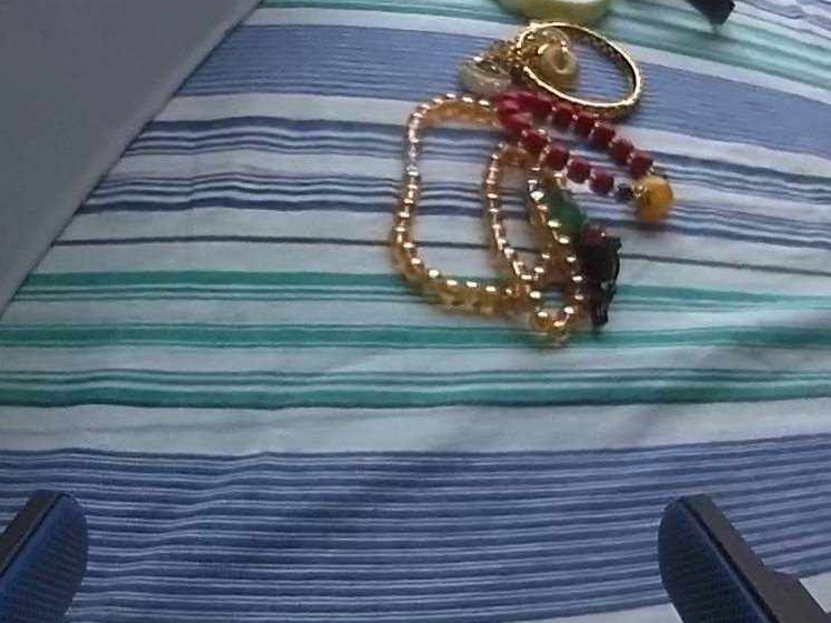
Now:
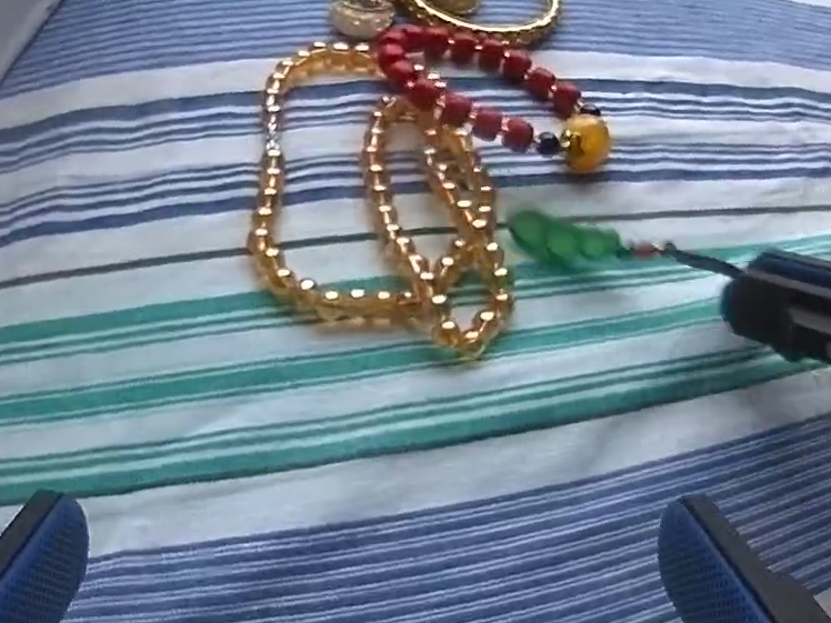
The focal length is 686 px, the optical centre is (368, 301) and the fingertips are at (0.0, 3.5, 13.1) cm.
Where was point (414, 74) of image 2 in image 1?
[528, 126]
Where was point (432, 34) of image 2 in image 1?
[540, 101]
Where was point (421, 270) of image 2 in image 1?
[522, 273]
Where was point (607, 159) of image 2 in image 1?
[668, 215]
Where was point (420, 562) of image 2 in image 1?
[501, 491]
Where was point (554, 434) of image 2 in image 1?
[612, 410]
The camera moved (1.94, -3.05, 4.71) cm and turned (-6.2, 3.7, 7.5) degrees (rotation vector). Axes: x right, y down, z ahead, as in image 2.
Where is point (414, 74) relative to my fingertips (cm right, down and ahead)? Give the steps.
Same point in image 1: (528, 126)
Lens distortion: too large to triangulate
Estimated depth ≈ 20.3 cm
Right of the camera ≈ 1.4 cm
Down from the camera ≈ -7.0 cm
Offset = (right, down, depth) - fingertips = (1.4, -7.0, 20.3) - (0.0, 3.5, 13.1) = (1.4, -10.5, 7.2) cm
Would the fingertips close on that exact spot? no
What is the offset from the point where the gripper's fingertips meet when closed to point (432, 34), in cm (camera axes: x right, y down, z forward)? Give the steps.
Same point in image 1: (540, 101)
Lens distortion: too large to triangulate
Estimated depth ≈ 21.2 cm
Right of the camera ≈ 2.1 cm
Down from the camera ≈ -8.7 cm
Offset = (right, down, depth) - fingertips = (2.1, -8.7, 21.2) - (0.0, 3.5, 13.1) = (2.1, -12.2, 8.1) cm
Would the fingertips close on that exact spot? no
